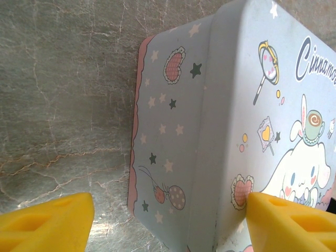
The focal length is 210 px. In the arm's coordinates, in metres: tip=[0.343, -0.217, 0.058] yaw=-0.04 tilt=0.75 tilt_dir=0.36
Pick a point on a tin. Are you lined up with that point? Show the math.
Tin: pixel (172, 131)
Where the gripper would land if lowered straight down: (168, 202)
Gap right in the image ≈ 0.012 m
Gap up in the image ≈ 0.029 m
Image right, in the arm's axes = (cos(yaw), sin(yaw)) = (cos(-0.04), sin(-0.04)) = (0.999, -0.040)
Image up, in the arm's axes = (-sin(yaw), cos(yaw)) = (0.040, 0.999)
Move = gap right * image right + gap up * image up = 0.012 * (0.999, -0.040) + 0.029 * (0.040, 0.999) = (0.013, 0.028) m
New position = tip + move = (0.343, -0.217) + (0.013, 0.028) = (0.356, -0.189) m
Distance to move = sqrt(0.013^2 + 0.028^2) = 0.031 m
Lined up (within 0.02 m)? 0.031 >= 0.02, so no
